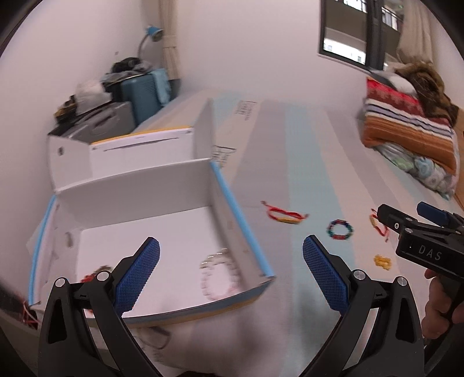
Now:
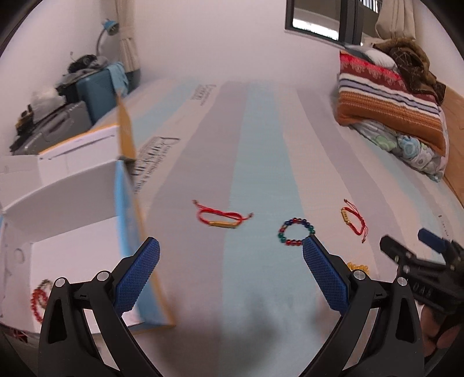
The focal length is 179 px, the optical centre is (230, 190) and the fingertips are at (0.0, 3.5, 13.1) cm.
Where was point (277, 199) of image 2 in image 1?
[324, 204]
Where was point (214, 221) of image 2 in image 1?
[281, 218]
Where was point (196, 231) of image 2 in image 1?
[268, 226]
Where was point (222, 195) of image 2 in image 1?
[283, 198]
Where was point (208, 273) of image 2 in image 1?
[280, 257]
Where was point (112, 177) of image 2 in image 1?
[210, 173]
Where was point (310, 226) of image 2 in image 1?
[349, 226]
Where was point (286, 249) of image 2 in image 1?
[335, 242]
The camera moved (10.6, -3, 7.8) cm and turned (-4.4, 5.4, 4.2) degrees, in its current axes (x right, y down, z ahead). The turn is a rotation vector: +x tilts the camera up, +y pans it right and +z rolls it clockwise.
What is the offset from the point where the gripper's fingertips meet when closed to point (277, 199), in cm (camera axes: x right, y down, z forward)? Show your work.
In image 1: (324, 204)
Lens distortion: too large to triangulate
Depth ~ 36.1 cm
Right of the camera ~ 9.7 cm
Down from the camera ~ 1.7 cm
Offset = (right, down, depth) - fingertips = (9.7, 1.7, 36.1) - (0.0, 3.5, 13.1) = (9.7, -1.8, 23.0) cm
Between the fingers? no
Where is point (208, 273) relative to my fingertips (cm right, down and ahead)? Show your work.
In image 1: (280, 257)
Lens distortion: too large to triangulate
Depth ~ 24.7 cm
Right of the camera ~ -3.4 cm
Down from the camera ~ 12.4 cm
Offset = (right, down, depth) - fingertips = (-3.4, 12.4, 24.7) - (0.0, 3.5, 13.1) = (-3.4, 8.9, 11.6) cm
Between the fingers? no
